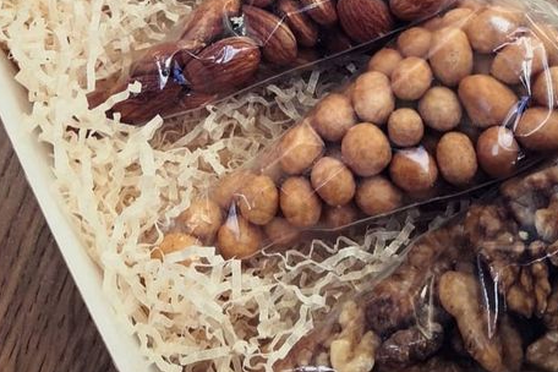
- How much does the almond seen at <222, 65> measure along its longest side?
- roughly 2.3 cm
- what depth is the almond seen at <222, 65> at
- roughly 37.2 cm
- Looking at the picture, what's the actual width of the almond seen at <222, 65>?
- roughly 1.5 cm
